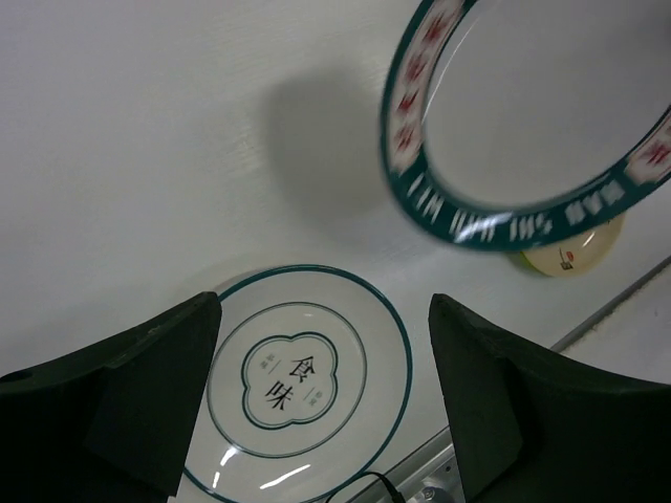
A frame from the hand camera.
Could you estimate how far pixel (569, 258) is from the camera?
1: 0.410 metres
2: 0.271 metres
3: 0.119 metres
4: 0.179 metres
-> 1
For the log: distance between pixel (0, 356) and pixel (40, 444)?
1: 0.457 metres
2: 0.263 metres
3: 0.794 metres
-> 2
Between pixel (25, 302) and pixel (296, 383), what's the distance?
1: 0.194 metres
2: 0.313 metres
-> 1
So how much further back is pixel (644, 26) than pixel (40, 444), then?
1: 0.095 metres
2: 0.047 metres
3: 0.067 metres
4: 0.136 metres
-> 4
